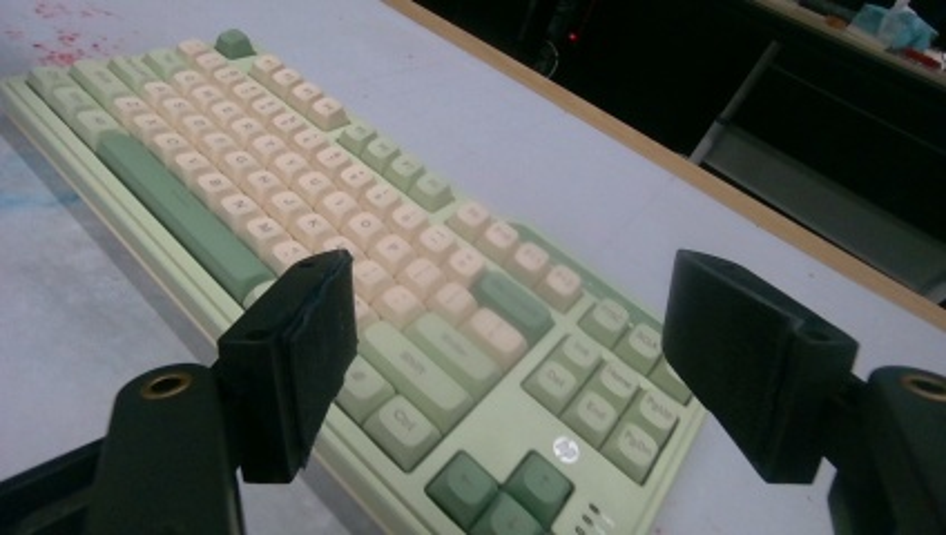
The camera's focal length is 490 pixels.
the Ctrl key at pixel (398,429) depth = 7 in.
